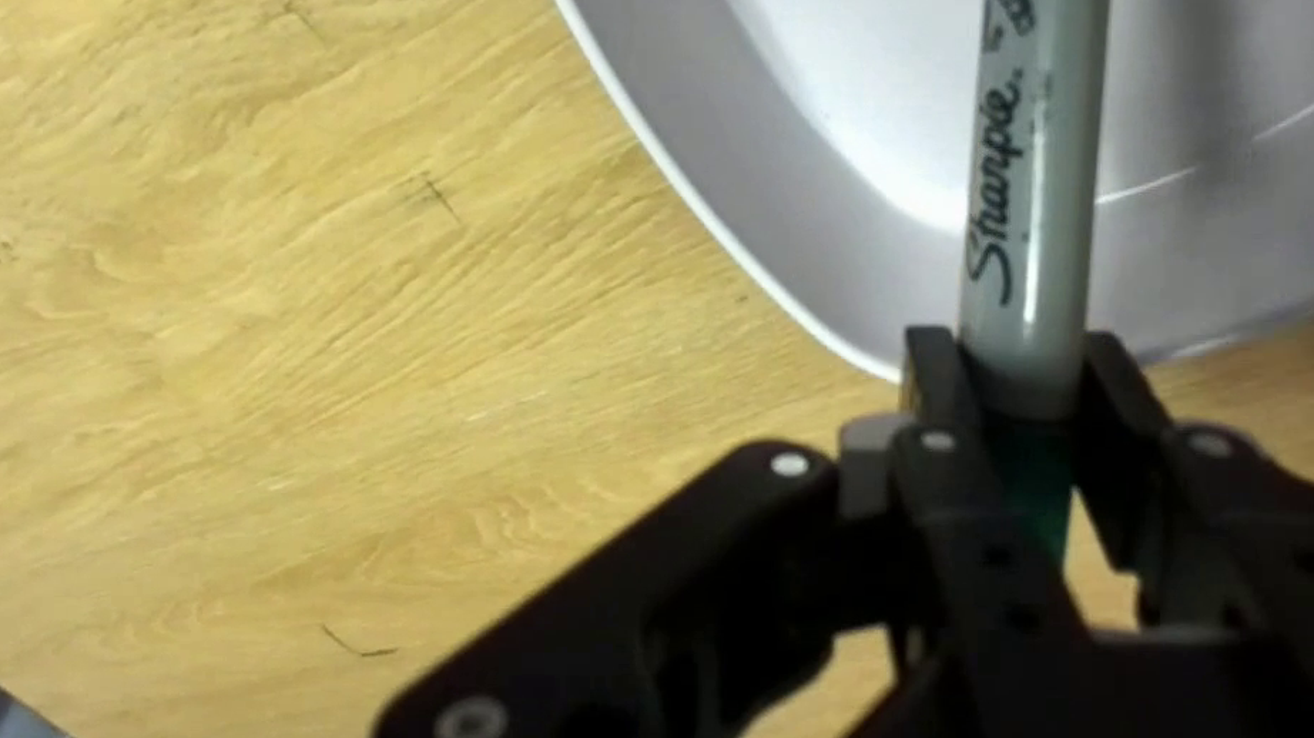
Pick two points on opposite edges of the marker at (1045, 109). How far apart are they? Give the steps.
Actual size ≈ 1.8 cm
Edge pixels: (974, 104), (1099, 114)
Size in pixels = √((1099 - 974)² + (114 - 104)²) = 125 px
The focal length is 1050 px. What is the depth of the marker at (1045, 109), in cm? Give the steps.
Depth = focal length · actual size / size in pixels = 1050 · 1.8 / 125 = 15.1 cm
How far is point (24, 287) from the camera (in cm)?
39.5
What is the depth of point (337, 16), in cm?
29.8
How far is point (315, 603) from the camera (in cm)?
49.6
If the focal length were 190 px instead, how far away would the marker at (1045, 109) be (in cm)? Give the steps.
Depth = focal length · actual size / size in pixels = 190 · 1.8 / 125 = 2.7 cm
